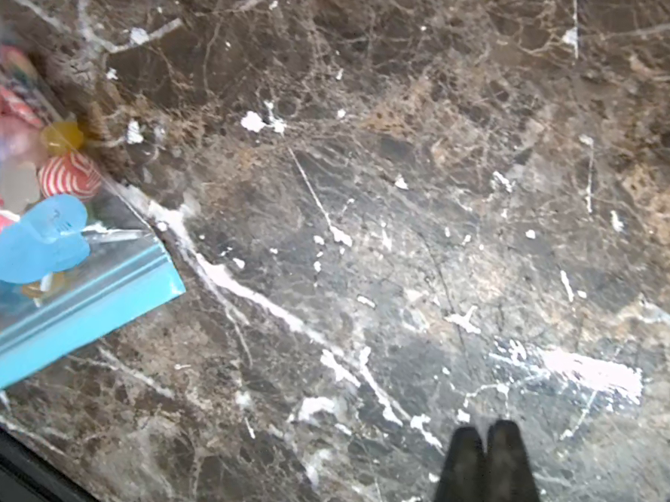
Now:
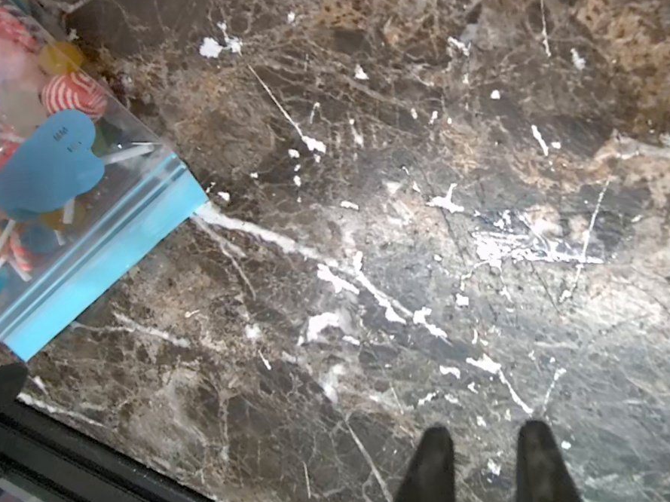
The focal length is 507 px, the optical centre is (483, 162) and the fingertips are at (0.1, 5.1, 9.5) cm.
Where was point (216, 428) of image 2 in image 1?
[185, 482]
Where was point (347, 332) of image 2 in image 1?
[341, 420]
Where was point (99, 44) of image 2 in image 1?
[137, 89]
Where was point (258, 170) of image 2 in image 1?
[279, 247]
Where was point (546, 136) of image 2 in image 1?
[573, 284]
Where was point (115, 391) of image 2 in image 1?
[84, 423]
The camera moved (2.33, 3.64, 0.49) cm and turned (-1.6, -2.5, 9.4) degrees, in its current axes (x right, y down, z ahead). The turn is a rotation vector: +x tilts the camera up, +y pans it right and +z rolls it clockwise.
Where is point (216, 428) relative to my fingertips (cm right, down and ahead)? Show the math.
Same point in image 1: (185, 482)
Lens distortion: small
Corrected for the turn = (185, 482) rotated by (1.6, 2.5, -9.4) degrees = (271, 496)
Disparity in y = 496 − 428 = 68 px
Pixels from centre = 496 − 162 = 334 px
Depth = (focal length × move down − pixels from centre × move ahead) ÷ disparity = (507 × 3.64 − 334 × 0.49) ÷ 68 = (1845.48 − 163.66) ÷ 68 = 1681.82 ÷ 68 = 24.7 cm
Right of the camera ≈ -13.0 cm
Down from the camera ≈ 12.1 cm
Offset = (right, down, depth) − fingertips = (-13.0, 12.1, 24.7) − (0.1, 5.1, 9.5) = (-13.1, 7.0, 15.2) cm
If I closed now, would that point be between the fingertips? no
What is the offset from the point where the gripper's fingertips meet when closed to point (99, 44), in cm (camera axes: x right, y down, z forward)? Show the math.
Same point in image 1: (137, 89)
Lens distortion: small
Corrected for the turn = (137, 89) rotated by (1.6, 2.5, -9.4) degrees = (159, 131)
Disparity in y = 131 − 44 = 87 px
Pixels from centre = 131 − 162 = -31 px
Depth = (focal length × move down − pixels from centre × move ahead) ÷ disparity = (507 × 3.64 − (-31) × 0.49) ÷ 87 = (1845.48 − (-15.19)) ÷ 87 = 1860.67 ÷ 87 = 21.4 cm
Right of the camera ≈ -16.3 cm
Down from the camera ≈ -4.7 cm
Offset = (right, down, depth) − fingertips = (-16.3, -4.7, 21.4) − (0.1, 5.1, 9.5) = (-16.4, -9.8, 11.9) cm
If I closed now, would that point be between the fingertips? no
